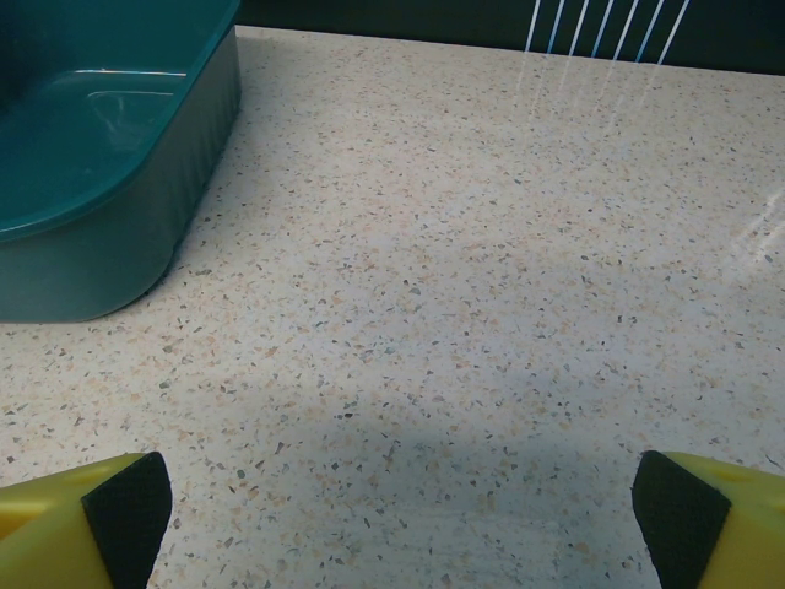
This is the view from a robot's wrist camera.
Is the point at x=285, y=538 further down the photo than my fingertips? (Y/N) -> Y.
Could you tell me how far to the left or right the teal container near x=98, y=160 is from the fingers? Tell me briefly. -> Something like 17.4 centimetres left.
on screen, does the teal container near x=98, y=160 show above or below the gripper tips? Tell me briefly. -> In the photo, the teal container near x=98, y=160 is above the gripper tips.
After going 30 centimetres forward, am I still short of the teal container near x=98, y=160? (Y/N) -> N.
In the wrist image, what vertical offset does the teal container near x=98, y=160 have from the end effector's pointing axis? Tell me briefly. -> 2.3 centimetres up in the wrist view.
